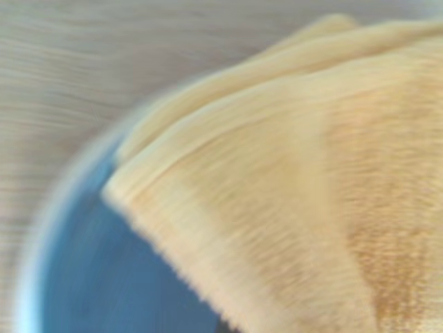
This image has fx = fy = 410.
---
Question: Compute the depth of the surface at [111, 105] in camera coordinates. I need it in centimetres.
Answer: About 19.2 centimetres.

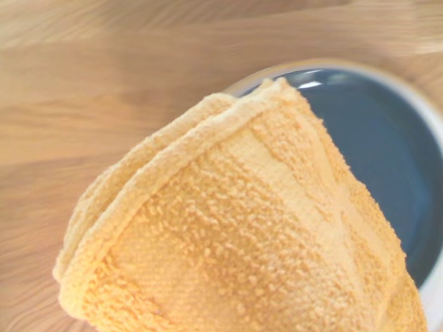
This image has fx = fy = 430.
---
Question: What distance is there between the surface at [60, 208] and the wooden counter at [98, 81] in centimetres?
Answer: Somewhere around 11.2 centimetres.

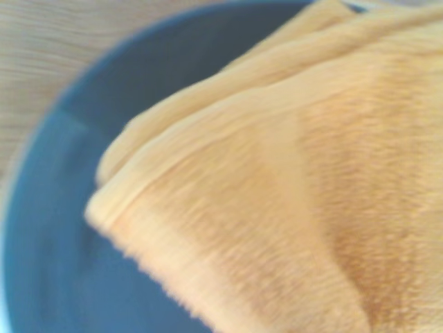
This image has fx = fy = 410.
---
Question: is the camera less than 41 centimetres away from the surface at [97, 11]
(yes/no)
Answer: Yes.

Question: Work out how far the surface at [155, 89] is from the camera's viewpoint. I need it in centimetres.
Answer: Around 17.4 centimetres.

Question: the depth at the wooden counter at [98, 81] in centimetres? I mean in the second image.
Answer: The camera is 37.7 centimetres from the wooden counter at [98, 81].

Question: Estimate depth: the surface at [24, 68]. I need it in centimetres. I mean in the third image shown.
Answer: It's roughly 18.2 centimetres from the lens.

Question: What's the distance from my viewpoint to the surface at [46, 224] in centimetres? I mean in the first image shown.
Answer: Estimated at 19.7 centimetres.

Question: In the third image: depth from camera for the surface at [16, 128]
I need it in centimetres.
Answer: Maybe 18.4 centimetres.

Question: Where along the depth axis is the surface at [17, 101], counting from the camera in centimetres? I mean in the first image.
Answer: 19.3 centimetres or so.

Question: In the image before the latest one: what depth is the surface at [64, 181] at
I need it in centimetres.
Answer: 37.1 centimetres or so.

